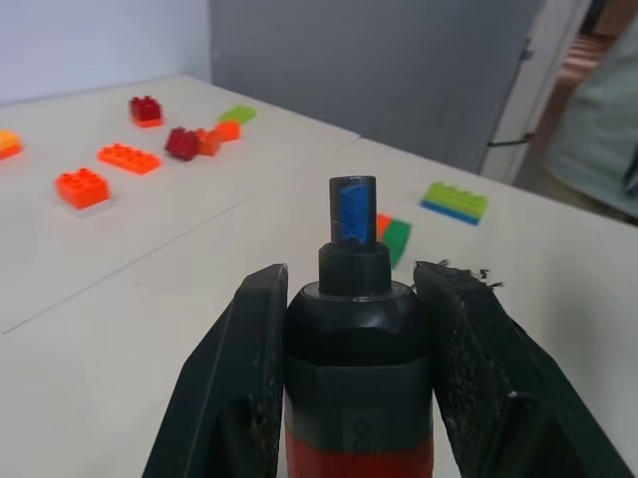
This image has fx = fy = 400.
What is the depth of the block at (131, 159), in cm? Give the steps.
Real size: about 6.6 cm
Opposite edges: (101, 149), (157, 168)
Size in pixels = sqrt((157 - 101)^2 + (168 - 149)^2) = 59 px
Distance = focal length * real size / size in pixels = 400 * 6.6 / 59 = 44.7 cm
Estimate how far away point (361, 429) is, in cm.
7.7
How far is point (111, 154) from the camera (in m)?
0.428
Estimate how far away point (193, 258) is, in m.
0.319
